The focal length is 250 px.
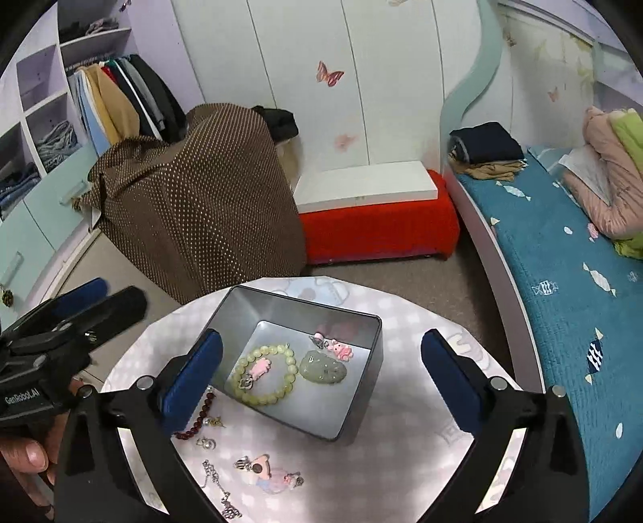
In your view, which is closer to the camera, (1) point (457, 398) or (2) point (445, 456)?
(1) point (457, 398)

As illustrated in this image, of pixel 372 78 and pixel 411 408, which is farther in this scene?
pixel 372 78

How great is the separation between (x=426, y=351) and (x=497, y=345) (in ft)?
3.180

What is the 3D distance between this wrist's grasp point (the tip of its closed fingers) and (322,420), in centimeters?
11.3

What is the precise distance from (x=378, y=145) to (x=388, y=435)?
47.03 inches

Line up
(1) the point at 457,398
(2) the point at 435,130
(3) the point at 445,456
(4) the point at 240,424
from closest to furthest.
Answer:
(1) the point at 457,398 < (3) the point at 445,456 < (4) the point at 240,424 < (2) the point at 435,130

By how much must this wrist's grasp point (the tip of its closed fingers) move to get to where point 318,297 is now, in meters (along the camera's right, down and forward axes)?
(-0.005, 0.004, 0.151)

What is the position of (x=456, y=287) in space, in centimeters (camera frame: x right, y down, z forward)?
(61.3, 11.8, 100.7)

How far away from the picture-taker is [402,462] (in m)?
0.141

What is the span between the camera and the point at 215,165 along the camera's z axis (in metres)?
0.575

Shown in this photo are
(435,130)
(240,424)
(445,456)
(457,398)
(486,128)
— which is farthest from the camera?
(435,130)

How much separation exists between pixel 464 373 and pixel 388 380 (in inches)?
5.63

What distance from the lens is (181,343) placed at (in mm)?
273

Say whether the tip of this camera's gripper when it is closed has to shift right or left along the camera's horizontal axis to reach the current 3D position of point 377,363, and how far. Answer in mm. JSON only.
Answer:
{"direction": "right", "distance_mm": 43}

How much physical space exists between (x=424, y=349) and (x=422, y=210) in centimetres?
93.9

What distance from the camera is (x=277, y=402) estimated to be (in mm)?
201

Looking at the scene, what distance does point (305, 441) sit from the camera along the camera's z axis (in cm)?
17.2

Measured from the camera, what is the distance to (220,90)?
92.0 cm

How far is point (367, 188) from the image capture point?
1014 millimetres

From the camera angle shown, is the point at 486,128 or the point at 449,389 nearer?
the point at 449,389

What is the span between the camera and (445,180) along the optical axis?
107.1 cm

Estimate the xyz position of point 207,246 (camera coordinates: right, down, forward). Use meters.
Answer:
(-0.289, -0.039, 0.585)

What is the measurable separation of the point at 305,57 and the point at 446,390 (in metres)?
1.202

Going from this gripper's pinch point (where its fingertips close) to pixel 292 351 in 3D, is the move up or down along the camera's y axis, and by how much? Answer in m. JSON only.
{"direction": "down", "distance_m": 0.051}

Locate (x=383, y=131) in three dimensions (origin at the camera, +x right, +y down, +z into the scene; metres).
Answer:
(0.294, -0.621, 1.042)

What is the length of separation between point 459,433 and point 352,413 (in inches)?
4.12

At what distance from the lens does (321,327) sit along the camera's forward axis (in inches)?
8.63
